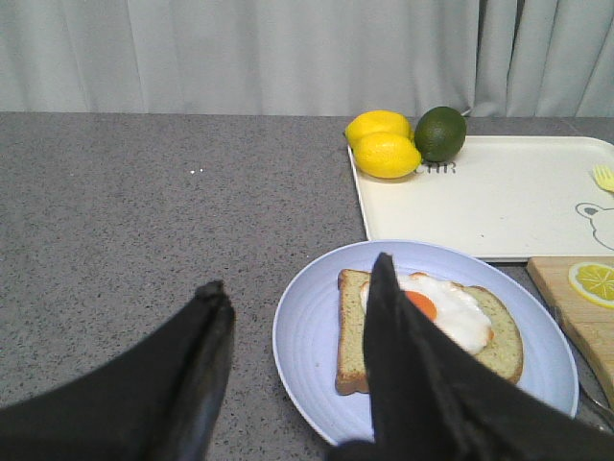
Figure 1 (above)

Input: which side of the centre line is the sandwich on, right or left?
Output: right
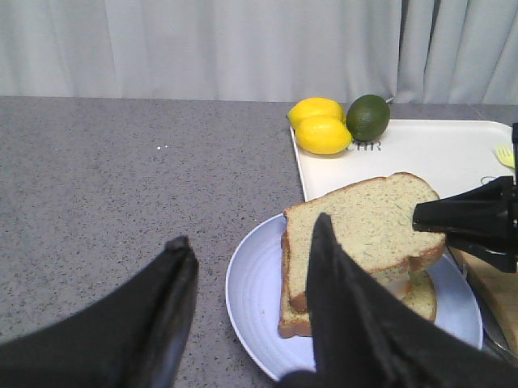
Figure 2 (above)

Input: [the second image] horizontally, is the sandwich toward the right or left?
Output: right
